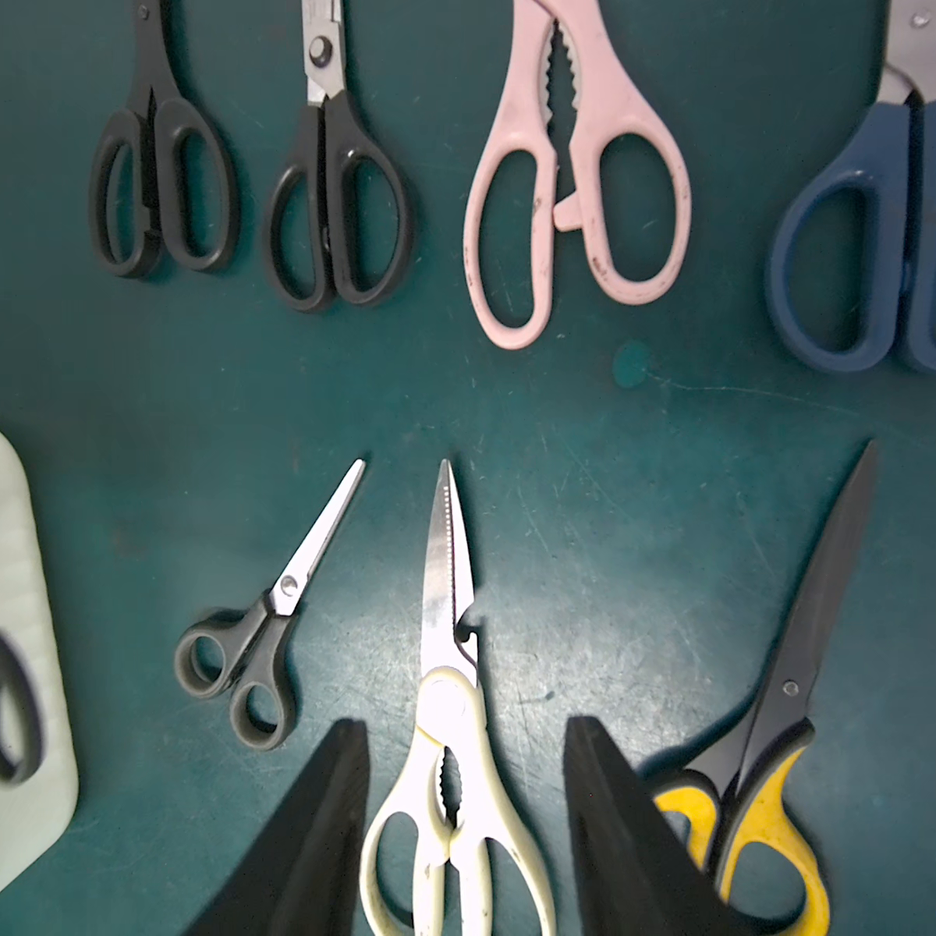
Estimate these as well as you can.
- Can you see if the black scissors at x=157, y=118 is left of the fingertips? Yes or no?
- Yes.
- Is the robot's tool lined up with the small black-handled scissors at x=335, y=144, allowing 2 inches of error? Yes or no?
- No.
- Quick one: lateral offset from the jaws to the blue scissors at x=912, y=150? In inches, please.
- Right 5.2 inches.
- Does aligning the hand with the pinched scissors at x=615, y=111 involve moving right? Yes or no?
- Yes.
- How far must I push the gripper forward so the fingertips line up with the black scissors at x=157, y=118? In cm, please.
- 20.0 centimeters.
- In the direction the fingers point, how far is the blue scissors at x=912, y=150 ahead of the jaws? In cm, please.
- 11.2 centimeters.
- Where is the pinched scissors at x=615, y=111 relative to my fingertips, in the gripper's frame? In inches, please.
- Right 2.0 inches, up 4.2 inches, forward 5.4 inches.
